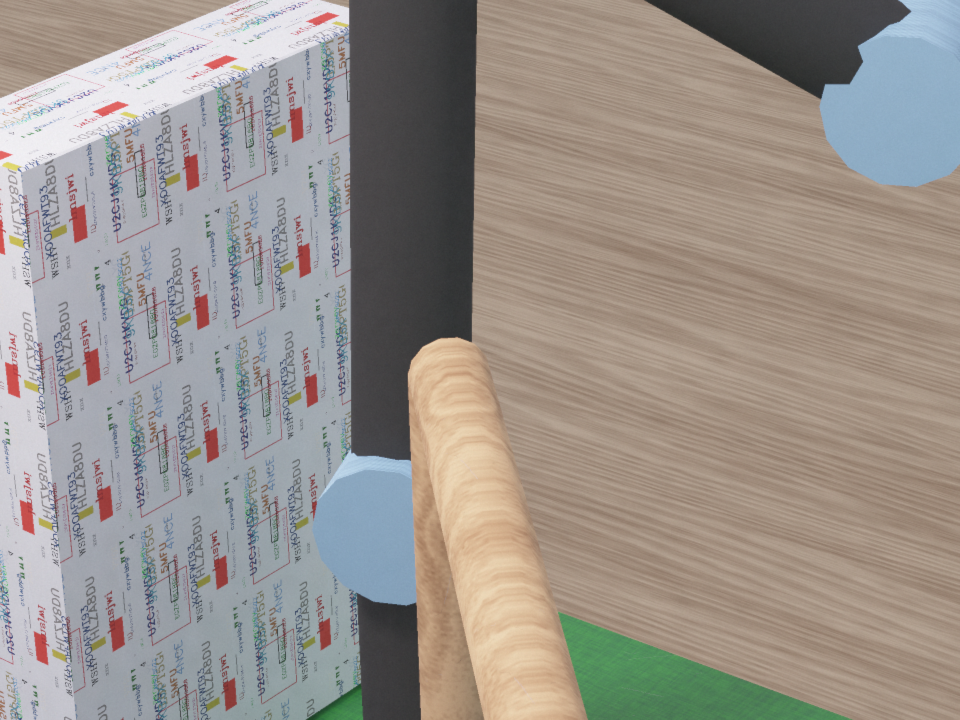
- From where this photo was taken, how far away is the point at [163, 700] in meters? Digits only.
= 1.20
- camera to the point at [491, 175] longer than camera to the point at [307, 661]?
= yes
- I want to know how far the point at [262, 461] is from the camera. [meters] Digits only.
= 1.21
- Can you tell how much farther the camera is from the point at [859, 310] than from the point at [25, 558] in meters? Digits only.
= 1.92
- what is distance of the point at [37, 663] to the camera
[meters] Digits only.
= 1.17
